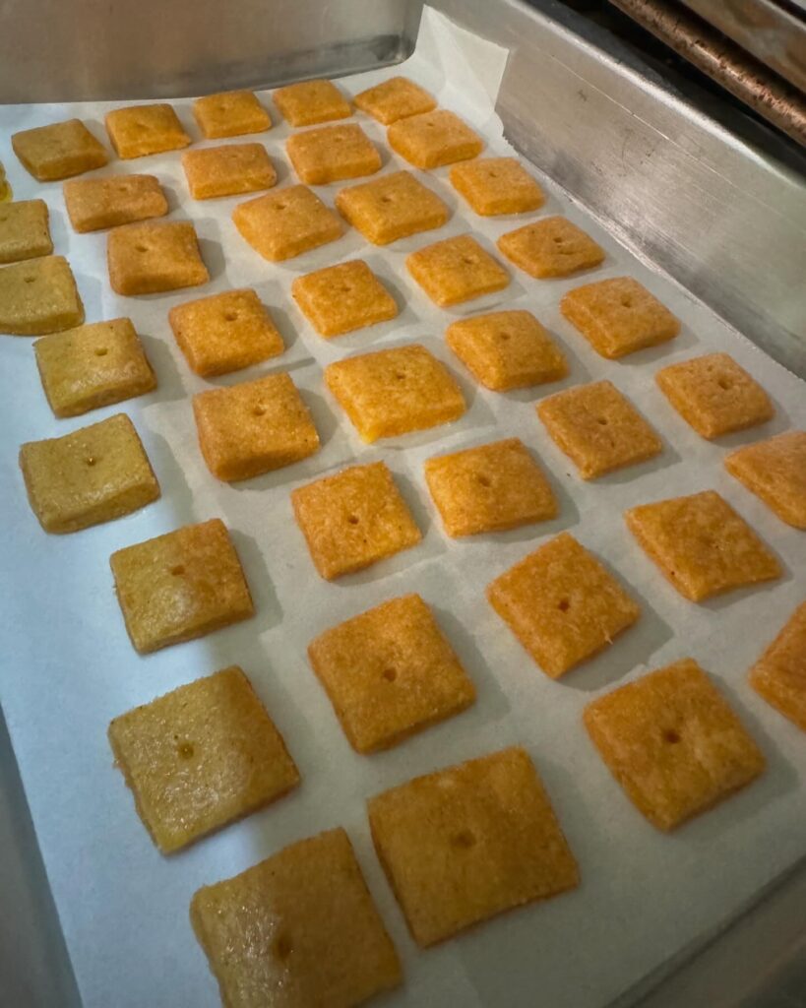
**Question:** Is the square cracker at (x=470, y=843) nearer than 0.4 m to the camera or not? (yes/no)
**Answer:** yes

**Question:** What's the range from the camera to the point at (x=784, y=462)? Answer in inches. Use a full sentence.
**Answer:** Looking through the camera, the point at (x=784, y=462) is about 8.2 in away.

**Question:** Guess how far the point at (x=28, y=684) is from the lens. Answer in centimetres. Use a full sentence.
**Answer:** Looking through the camera, the point at (x=28, y=684) is about 17.6 cm away.

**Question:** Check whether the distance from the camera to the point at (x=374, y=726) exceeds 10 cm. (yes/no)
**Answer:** yes

